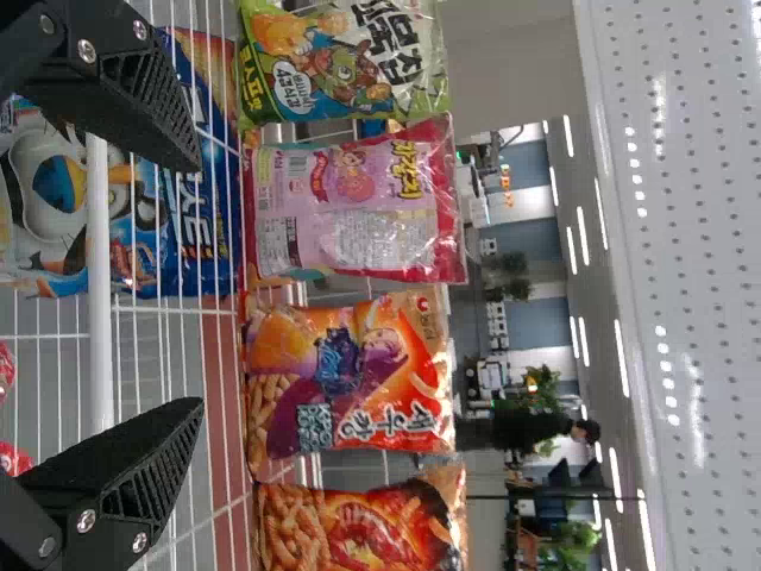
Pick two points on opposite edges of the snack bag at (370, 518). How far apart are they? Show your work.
Real span ≈ 20.0 cm
Opposite edges: (256, 518), (465, 518)
Span in the image = 465 − 256 = 209 px
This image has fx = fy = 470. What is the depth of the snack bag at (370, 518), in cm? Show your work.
Distance from the camera = focal length × real span / span in the image = 470 × 20.0 / 209 = 45.0 cm
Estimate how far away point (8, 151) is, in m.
0.444
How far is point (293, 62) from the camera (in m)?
0.459
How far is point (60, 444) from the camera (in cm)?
57.2
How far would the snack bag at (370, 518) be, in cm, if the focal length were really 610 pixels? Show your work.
Distance from the camera = focal length × real span / span in the image = 610 × 20.0 / 209 = 58.4 cm
